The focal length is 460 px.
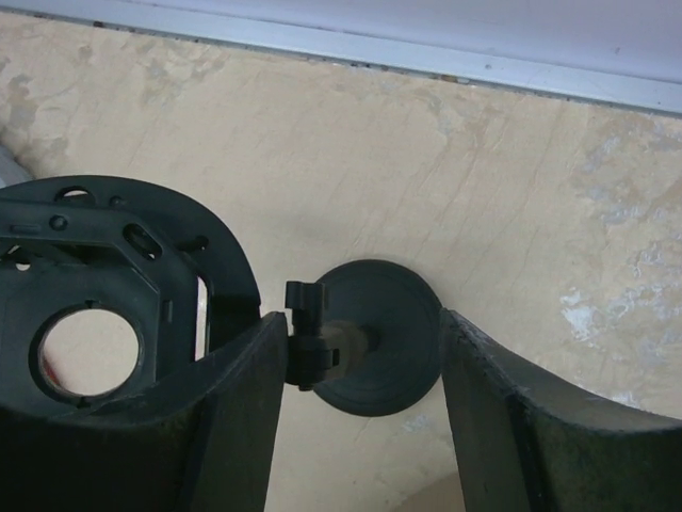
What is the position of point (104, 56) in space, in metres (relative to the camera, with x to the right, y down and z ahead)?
(-0.196, -0.166, 0.395)

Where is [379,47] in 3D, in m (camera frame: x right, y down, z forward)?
(0.030, -0.159, 0.353)

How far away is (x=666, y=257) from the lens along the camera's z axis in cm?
30.2

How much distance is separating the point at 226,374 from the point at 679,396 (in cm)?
33.0

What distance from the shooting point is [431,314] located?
31.1 centimetres

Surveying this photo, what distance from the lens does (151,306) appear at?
14.0 centimetres

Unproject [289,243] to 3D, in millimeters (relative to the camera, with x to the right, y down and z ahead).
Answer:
(-38, -9, 351)

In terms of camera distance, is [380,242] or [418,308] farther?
[380,242]

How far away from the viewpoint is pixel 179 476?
6.6 centimetres

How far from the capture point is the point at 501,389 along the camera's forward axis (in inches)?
3.18

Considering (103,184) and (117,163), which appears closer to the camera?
(103,184)

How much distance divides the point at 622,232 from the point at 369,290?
0.591ft

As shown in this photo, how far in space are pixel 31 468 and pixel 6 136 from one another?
46.2 cm

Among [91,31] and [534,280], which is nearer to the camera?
[534,280]

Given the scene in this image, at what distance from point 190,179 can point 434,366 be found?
0.766 feet

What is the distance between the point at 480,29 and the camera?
323 millimetres

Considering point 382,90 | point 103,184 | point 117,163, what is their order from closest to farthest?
point 103,184, point 382,90, point 117,163

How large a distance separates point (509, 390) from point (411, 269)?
10.05 inches

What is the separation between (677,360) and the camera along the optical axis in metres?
0.295

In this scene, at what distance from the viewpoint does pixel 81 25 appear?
1.320 feet

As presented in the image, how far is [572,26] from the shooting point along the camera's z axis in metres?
0.294

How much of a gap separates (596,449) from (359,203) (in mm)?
301

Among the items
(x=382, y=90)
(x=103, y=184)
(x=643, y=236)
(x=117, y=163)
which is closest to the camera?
(x=103, y=184)
